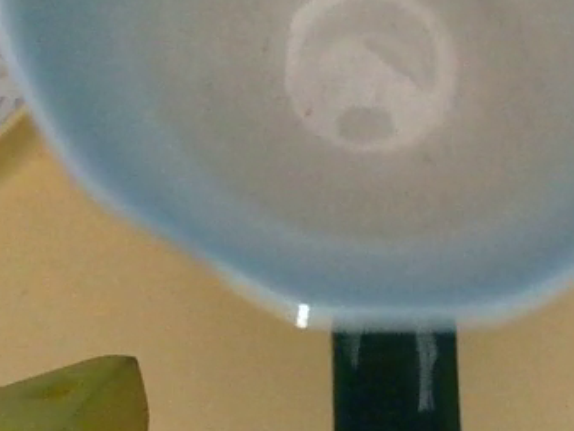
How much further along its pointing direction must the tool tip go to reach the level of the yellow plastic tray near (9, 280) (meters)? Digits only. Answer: 0.071
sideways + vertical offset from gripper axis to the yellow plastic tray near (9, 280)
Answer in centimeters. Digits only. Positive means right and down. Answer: (-9.3, 3.7)
